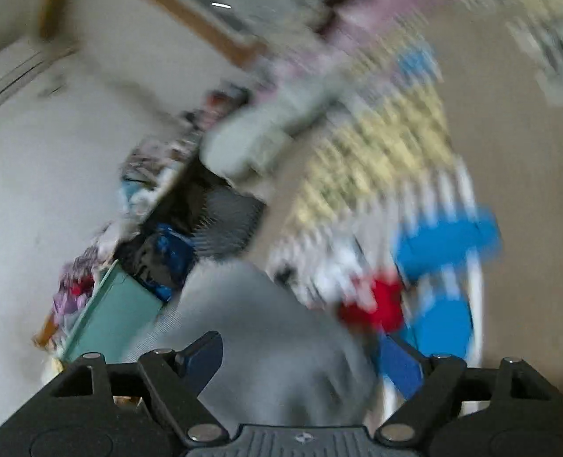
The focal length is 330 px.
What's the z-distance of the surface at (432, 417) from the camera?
I'd say 5.5 cm.
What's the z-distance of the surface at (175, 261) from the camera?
I'd say 140.4 cm.
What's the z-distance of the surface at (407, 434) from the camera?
I'd say 5.0 cm.
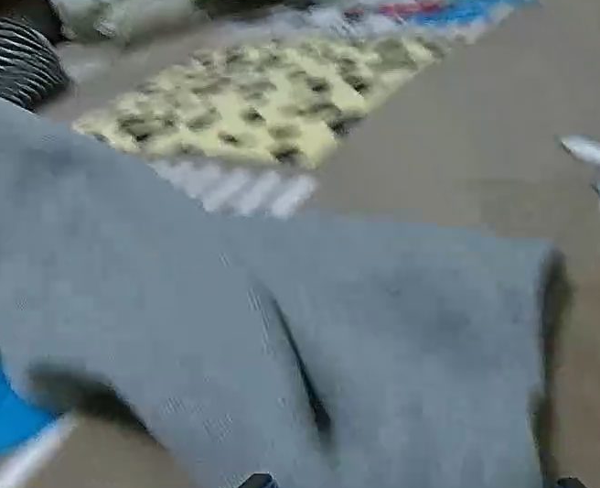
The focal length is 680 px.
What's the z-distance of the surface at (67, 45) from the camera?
I'd say 103.9 cm.
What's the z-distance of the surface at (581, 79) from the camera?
I'd say 46.0 cm.
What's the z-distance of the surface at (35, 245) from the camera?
I'd say 25.3 cm.
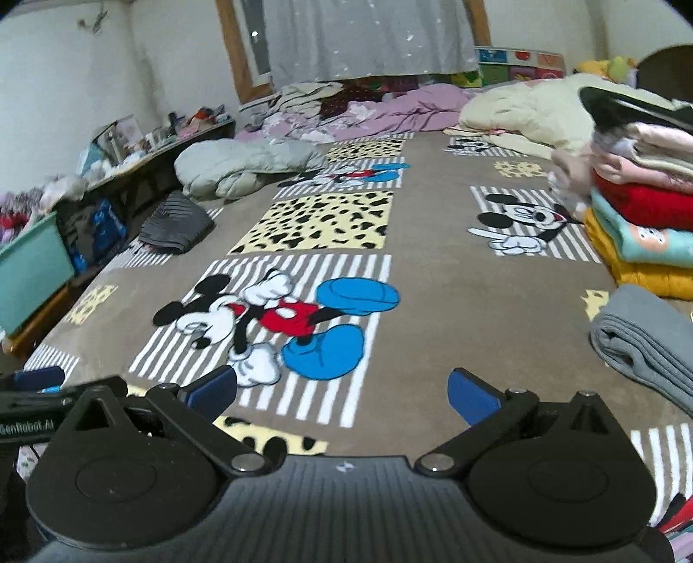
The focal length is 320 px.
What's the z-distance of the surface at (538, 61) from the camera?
I'd say 113.5 cm.
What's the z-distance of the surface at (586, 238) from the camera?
I'd say 42.1 cm.
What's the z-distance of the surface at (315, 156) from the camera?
I'd say 98.3 cm.
